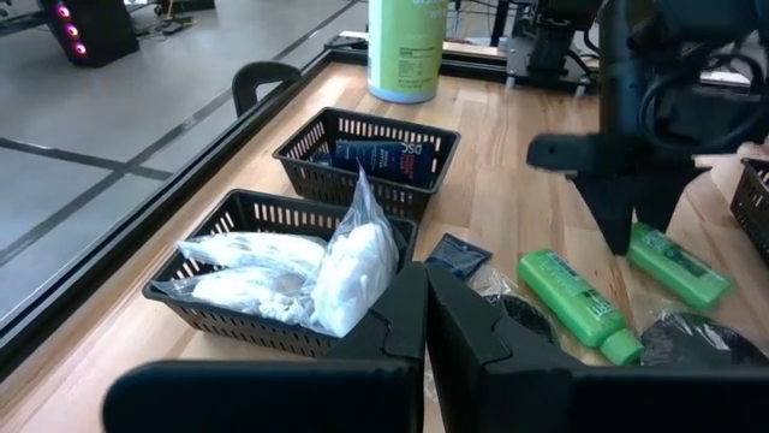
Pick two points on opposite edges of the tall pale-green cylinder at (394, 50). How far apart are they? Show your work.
Actual size ≈ 10.0 cm
Edges: (369, 50), (441, 52)
Size in the image = √((441 - 369)² + (52 - 50)²) = 72 px
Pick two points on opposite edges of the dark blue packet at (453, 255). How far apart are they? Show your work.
Actual size ≈ 4.0 cm
Edges: (436, 247), (479, 267)
Size in the image = √((479 - 436)² + (267 - 247)²) = 47 px
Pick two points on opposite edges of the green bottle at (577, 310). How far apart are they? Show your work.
Actual size ≈ 3.3 cm
Edges: (564, 325), (595, 291)
Size in the image = √((595 - 564)² + (325 - 291)²) = 46 px
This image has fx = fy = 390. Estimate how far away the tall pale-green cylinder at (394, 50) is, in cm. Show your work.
Depth = focal length × actual size / size in the image = 390 × 10.0 / 72 = 54.2 cm
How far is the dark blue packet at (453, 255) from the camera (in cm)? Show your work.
Depth = focal length × actual size / size in the image = 390 × 4.0 / 47 = 33.2 cm
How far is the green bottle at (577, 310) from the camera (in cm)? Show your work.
Depth = focal length × actual size / size in the image = 390 × 3.3 / 46 = 28.0 cm
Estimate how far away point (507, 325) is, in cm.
6.9
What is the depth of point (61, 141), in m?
2.118
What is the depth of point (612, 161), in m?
0.278
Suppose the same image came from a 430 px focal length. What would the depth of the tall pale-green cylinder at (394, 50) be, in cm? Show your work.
Depth = focal length × actual size / size in the image = 430 × 10.0 / 72 = 59.7 cm
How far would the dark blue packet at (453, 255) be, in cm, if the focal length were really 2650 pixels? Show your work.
Depth = focal length × actual size / size in the image = 2650 × 4.0 / 47 = 225.5 cm
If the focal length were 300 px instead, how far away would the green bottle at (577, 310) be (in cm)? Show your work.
Depth = focal length × actual size / size in the image = 300 × 3.3 / 46 = 21.5 cm
